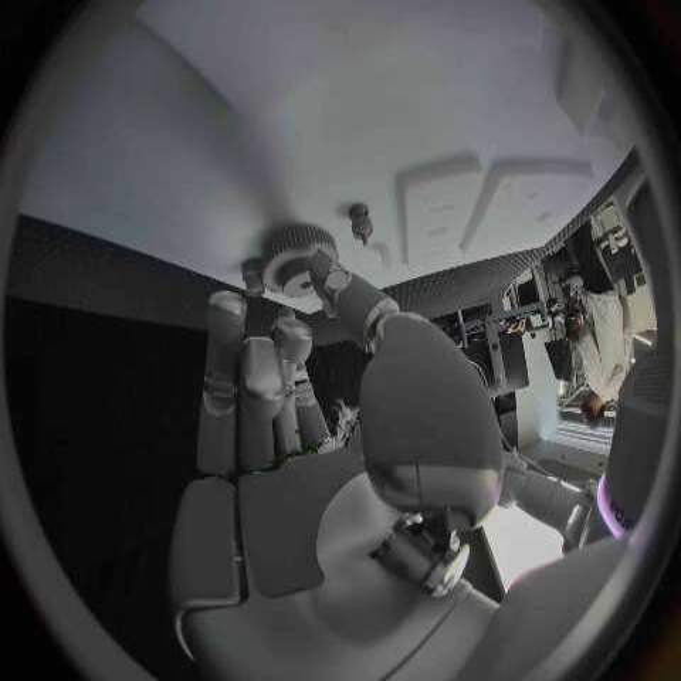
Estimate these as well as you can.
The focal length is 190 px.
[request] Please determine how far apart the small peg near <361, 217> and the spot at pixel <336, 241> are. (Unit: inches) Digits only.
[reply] 1.6
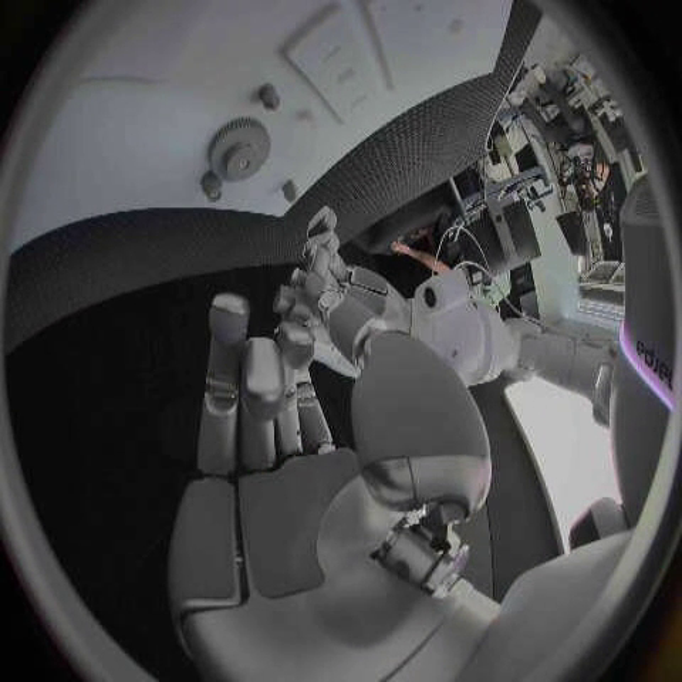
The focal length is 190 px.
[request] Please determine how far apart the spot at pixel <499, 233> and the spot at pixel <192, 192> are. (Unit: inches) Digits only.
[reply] 52.7
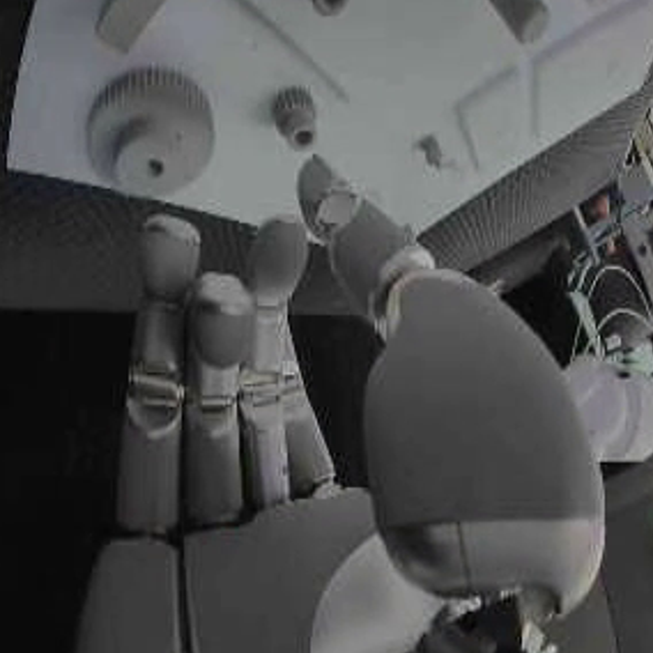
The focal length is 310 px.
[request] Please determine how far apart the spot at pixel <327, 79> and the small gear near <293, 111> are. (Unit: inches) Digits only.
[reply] 0.9
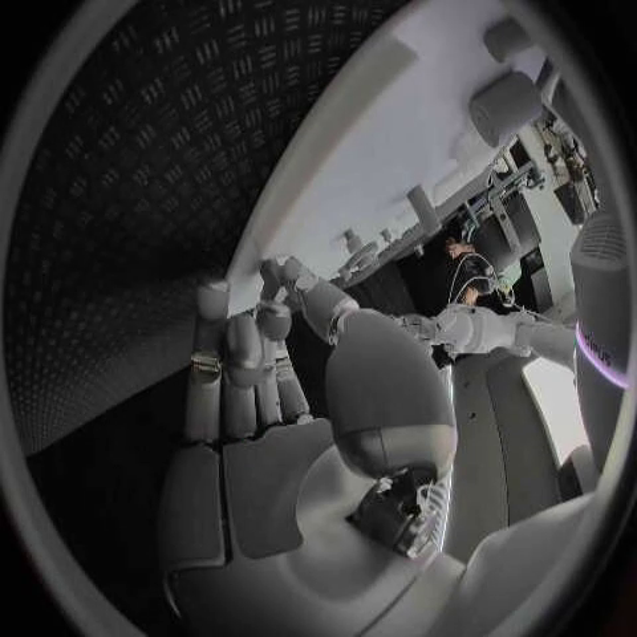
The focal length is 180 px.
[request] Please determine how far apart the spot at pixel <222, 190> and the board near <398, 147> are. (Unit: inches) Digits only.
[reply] 3.4
